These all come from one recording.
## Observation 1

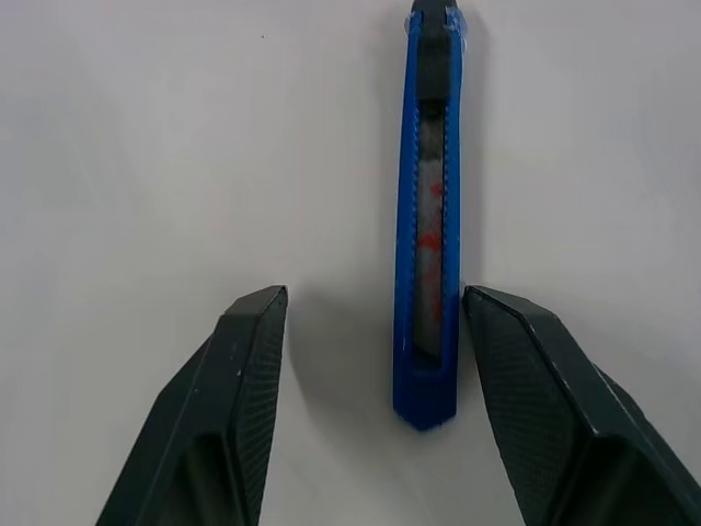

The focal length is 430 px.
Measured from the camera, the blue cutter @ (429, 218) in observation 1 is 102 millimetres away.
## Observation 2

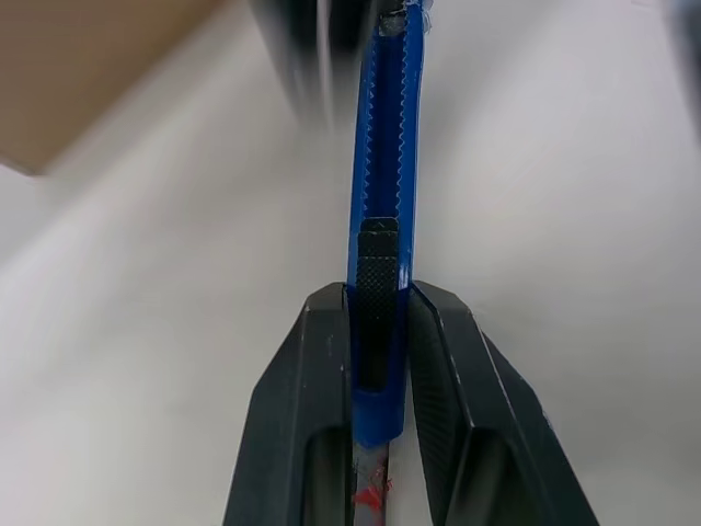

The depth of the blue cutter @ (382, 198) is 96 millimetres.
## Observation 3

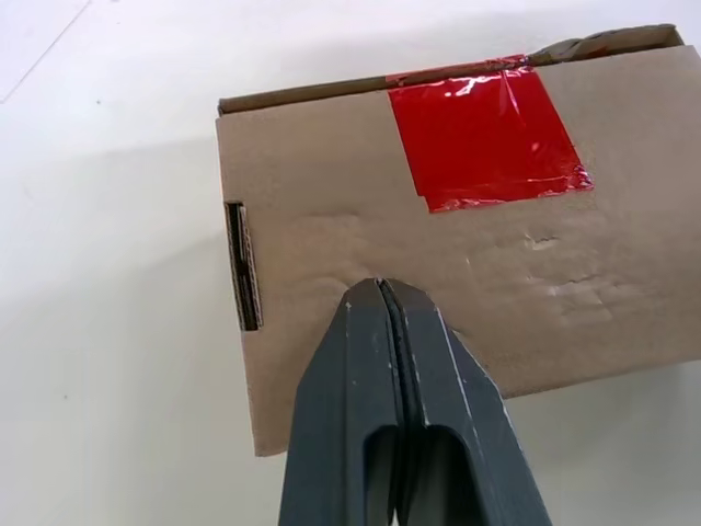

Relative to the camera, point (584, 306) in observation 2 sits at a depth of 95 millimetres.
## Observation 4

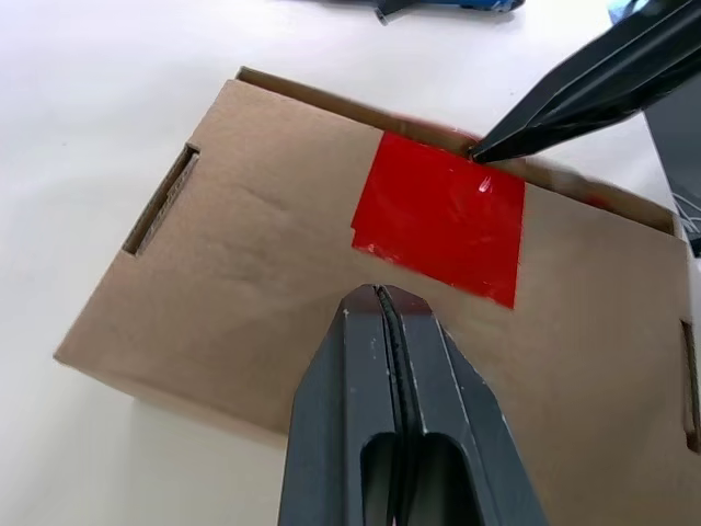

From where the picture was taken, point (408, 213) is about 114 millimetres away.
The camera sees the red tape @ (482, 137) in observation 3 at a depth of 118 millimetres.
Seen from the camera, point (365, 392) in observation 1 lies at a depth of 102 millimetres.
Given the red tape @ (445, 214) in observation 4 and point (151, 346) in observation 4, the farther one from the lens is the red tape @ (445, 214) in observation 4.
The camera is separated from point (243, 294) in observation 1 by 109 millimetres.
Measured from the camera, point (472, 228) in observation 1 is 105 millimetres away.
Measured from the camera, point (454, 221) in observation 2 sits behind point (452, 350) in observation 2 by 41 millimetres.
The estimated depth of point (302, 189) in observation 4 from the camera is 112 millimetres.
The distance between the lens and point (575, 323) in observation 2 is 94 millimetres.
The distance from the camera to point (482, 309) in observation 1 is 95 millimetres.
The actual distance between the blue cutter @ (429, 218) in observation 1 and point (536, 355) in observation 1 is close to 44 millimetres.
